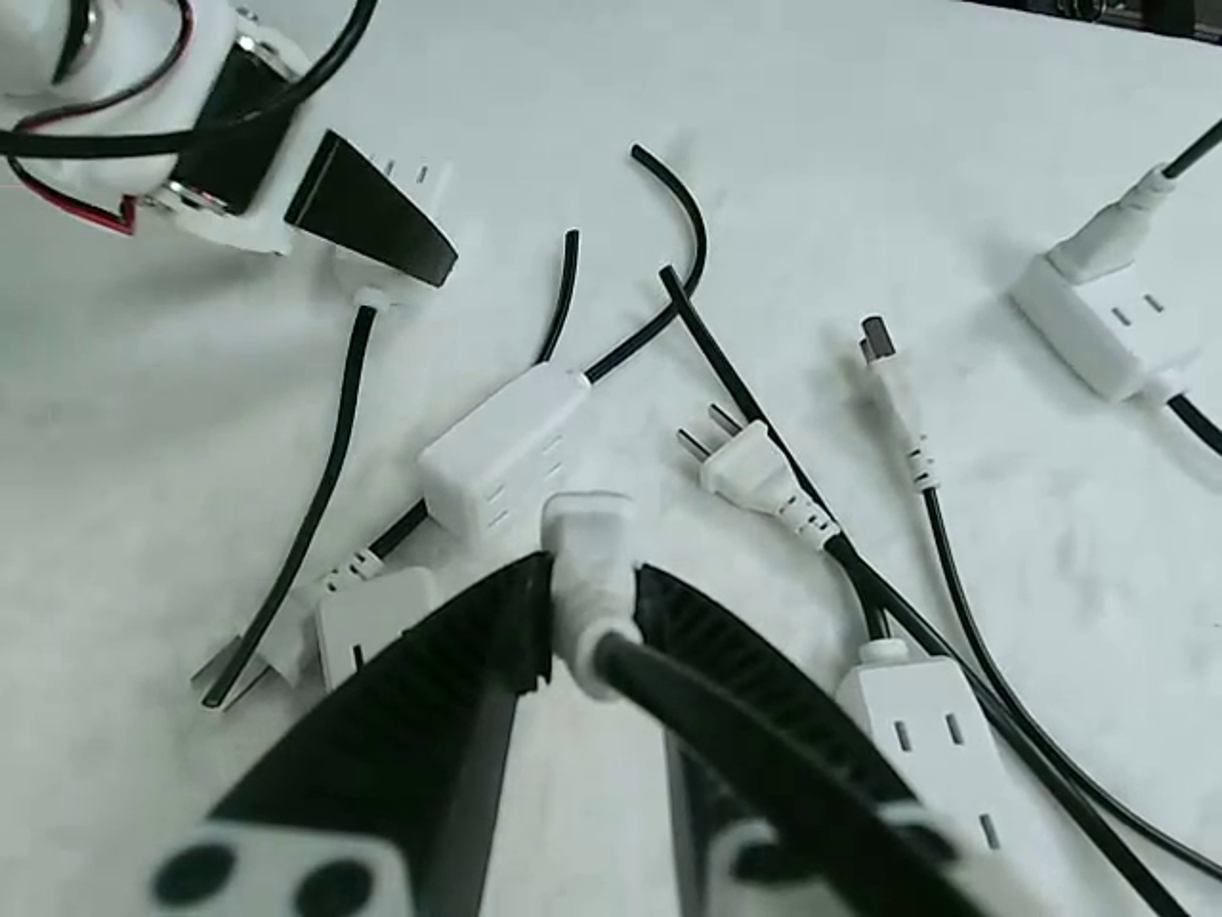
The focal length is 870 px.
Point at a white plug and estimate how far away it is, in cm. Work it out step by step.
Location: (589, 574)
Edges: (552, 597), (634, 594)
Size in the image = sqrt((634 - 552)**2 + (597 - 594)**2) = 82 px
Physical size ~ 1.2 cm
Depth = focal length * physical size / size in the image = 870 * 1.2 / 82 = 12.7 cm
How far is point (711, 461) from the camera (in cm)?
24.0
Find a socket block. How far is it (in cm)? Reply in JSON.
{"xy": [501, 449], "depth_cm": 22.1}
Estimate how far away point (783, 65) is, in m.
0.335
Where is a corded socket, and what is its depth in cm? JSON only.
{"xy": [1108, 316], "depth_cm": 25.2}
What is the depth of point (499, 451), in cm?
22.0
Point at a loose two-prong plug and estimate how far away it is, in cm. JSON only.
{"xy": [755, 470], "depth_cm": 23.8}
